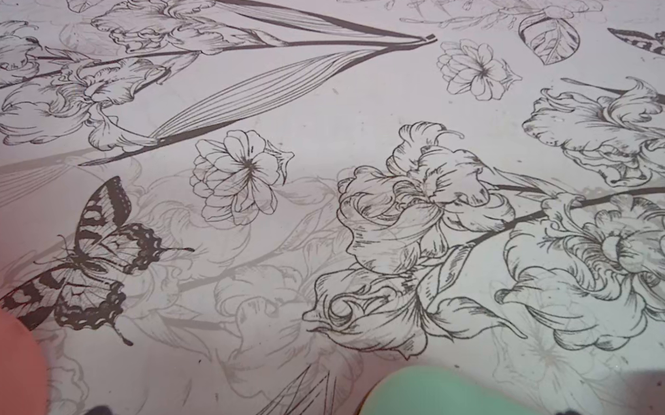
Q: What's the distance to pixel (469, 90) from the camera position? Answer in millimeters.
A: ~290 mm
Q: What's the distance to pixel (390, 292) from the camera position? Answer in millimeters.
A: ~201 mm
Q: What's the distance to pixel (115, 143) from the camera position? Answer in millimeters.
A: ~250 mm
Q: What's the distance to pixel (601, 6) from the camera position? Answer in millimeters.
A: ~363 mm
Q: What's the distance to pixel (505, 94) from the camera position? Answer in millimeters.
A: ~289 mm
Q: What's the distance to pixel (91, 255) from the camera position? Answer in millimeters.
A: ~207 mm
